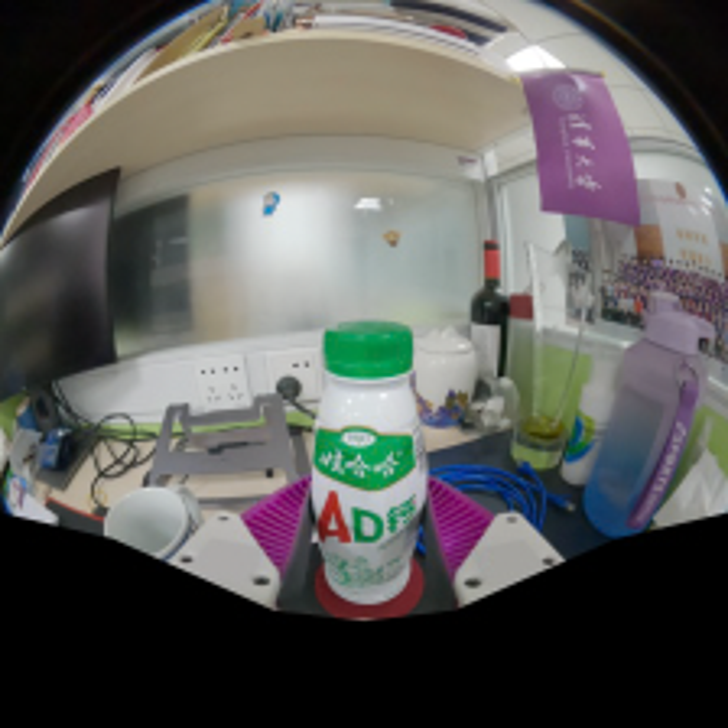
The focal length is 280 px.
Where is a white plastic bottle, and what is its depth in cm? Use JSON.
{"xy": [368, 459], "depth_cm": 9.8}
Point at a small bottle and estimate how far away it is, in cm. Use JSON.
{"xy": [489, 307], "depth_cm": 40.4}
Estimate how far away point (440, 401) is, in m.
0.381
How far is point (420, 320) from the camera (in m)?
0.491
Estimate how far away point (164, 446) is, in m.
0.282
